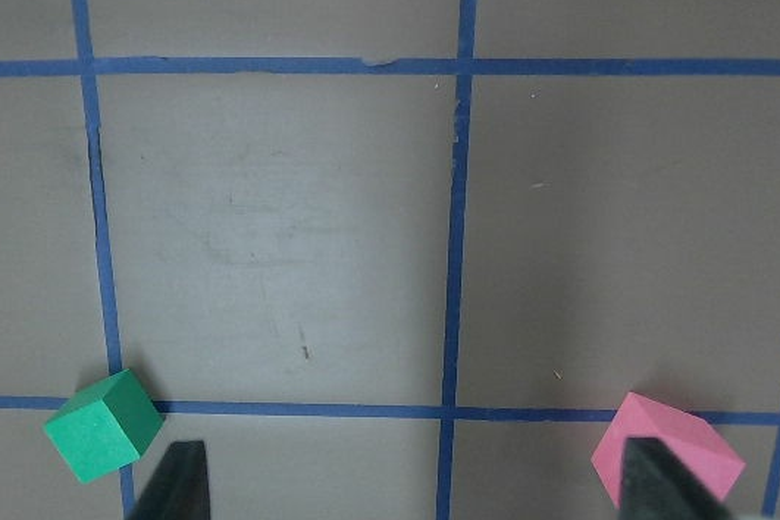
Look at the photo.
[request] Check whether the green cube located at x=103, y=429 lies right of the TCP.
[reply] No.
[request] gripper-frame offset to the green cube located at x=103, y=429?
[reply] 7.4 in to the left / 4.5 in down / 10.6 in forward.
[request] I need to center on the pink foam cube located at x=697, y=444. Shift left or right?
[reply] Right.
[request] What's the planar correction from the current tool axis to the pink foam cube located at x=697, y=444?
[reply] 7.6 in to the right / 4.6 in down.
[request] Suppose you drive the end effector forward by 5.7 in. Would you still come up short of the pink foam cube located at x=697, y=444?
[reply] Yes.
